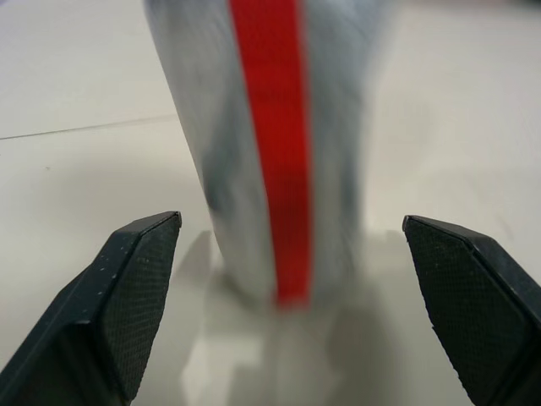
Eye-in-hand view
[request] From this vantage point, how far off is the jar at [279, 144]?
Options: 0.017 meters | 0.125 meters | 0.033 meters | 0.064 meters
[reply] 0.064 meters
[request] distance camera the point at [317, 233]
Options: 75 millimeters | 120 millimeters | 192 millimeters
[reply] 75 millimeters
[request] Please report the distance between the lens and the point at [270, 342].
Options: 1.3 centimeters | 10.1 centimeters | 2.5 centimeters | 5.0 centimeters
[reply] 10.1 centimeters
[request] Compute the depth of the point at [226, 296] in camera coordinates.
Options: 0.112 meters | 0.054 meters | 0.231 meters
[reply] 0.112 meters
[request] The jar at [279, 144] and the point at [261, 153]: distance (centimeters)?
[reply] 0.4 centimeters
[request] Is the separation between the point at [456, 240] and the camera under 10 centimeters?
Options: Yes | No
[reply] Yes
